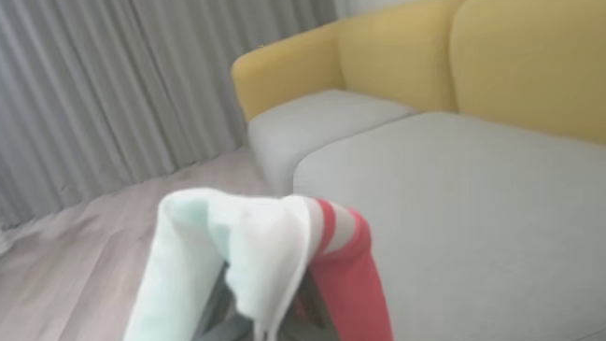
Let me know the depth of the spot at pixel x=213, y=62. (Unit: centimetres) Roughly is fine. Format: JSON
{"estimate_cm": 351}

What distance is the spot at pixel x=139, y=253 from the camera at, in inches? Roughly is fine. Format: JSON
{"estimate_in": 83}

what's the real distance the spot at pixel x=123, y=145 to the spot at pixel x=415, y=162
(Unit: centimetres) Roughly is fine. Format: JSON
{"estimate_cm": 291}

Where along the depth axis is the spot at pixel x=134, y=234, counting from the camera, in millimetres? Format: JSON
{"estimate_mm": 2391}

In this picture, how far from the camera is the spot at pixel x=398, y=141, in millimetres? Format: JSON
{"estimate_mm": 1327}

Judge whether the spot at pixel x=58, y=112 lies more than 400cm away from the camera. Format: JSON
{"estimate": false}

